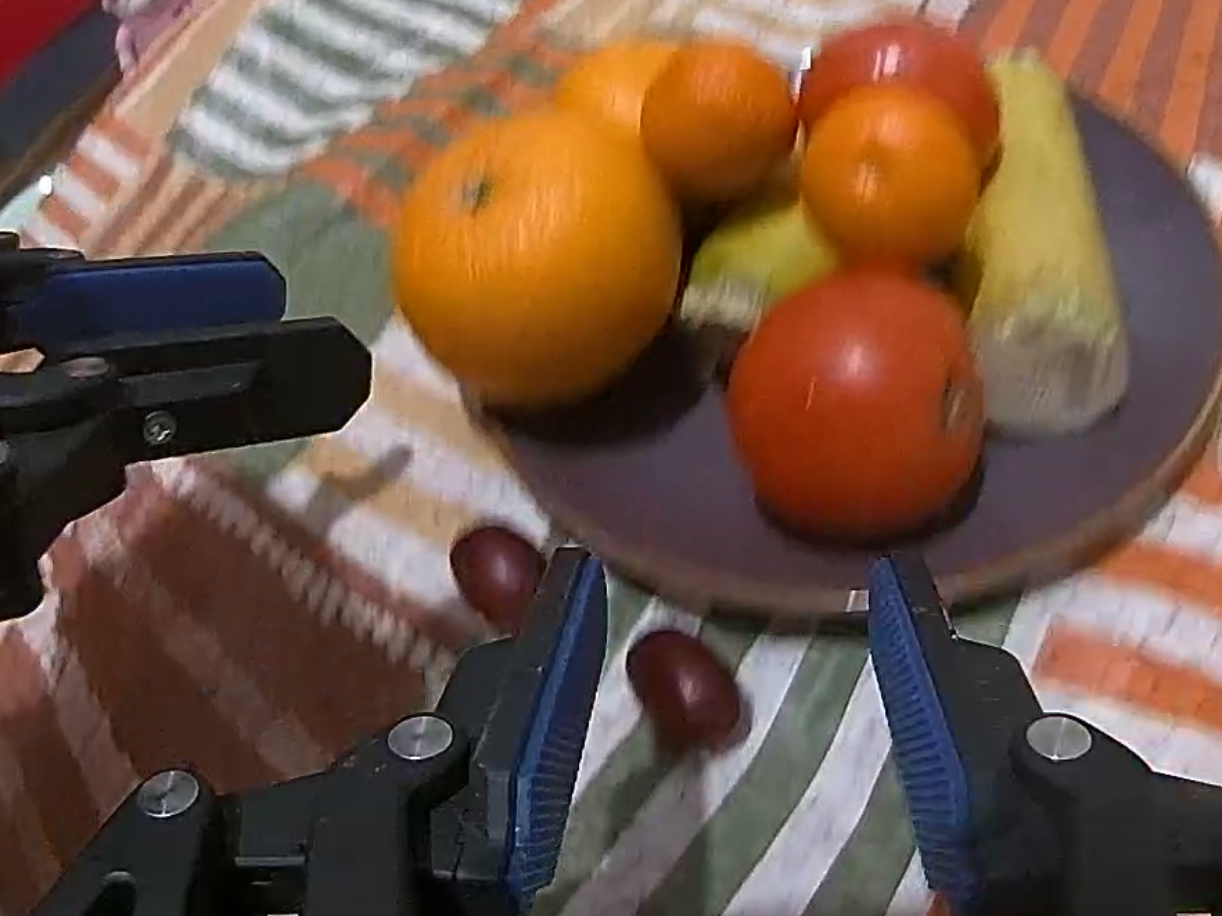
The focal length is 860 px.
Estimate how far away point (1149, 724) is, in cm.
13.9
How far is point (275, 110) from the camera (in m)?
0.347
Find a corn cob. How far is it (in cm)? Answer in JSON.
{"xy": [1035, 286], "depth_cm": 16.5}
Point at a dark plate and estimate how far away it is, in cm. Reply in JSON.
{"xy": [635, 474], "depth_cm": 19.1}
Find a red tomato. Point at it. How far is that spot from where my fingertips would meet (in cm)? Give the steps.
Where the fingertips would meet: pixel (738, 606), depth ~ 12.9 cm
Red tomato: pixel (851, 398), depth ~ 14.5 cm
Ahead = object depth - fingertip depth = 14.5 - 12.9 = 1.6 cm
Right of the fingertips ~ 1.9 cm
Down from the fingertips ~ -3.2 cm
Distance = sqrt(ahead**2 + right**2 + down**2) = sqrt(1.6**2 + 1.9**2 + (-3.2)**2) = 4.1 cm
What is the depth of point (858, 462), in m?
0.146
